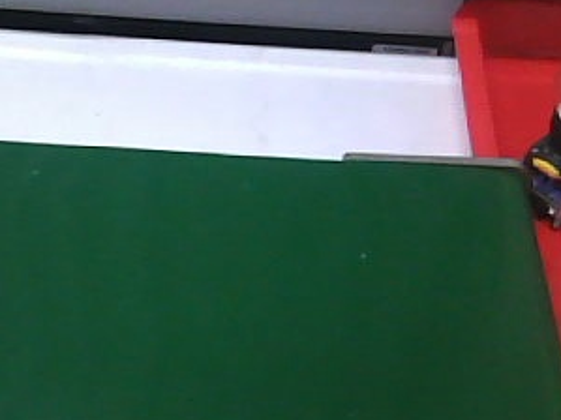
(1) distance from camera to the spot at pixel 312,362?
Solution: 33.2 centimetres
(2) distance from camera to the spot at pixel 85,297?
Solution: 34.3 centimetres
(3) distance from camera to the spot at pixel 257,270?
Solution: 35.9 centimetres
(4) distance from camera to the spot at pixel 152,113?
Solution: 52.3 centimetres
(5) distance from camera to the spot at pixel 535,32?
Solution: 56.1 centimetres
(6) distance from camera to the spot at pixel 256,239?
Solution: 37.0 centimetres
